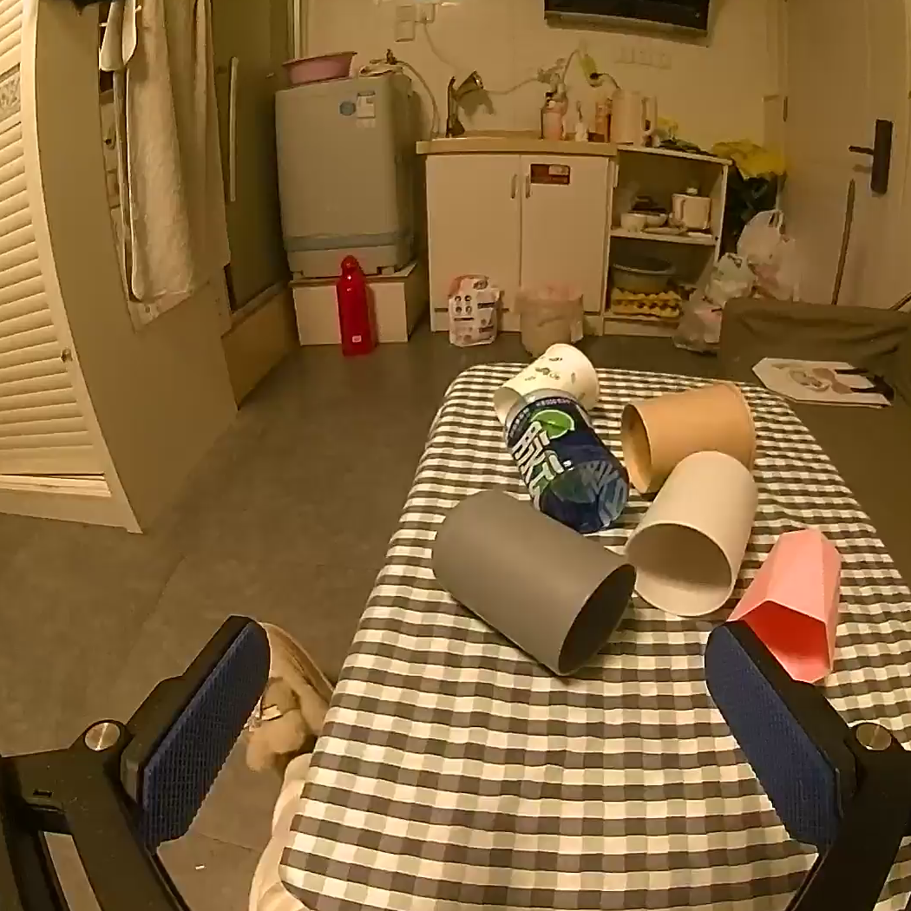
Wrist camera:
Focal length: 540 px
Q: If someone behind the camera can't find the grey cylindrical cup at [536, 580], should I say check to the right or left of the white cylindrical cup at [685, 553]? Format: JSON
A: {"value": "left"}
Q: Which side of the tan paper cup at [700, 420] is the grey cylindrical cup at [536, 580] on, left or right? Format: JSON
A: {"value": "left"}
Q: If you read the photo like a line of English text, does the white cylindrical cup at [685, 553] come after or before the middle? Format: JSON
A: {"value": "after"}
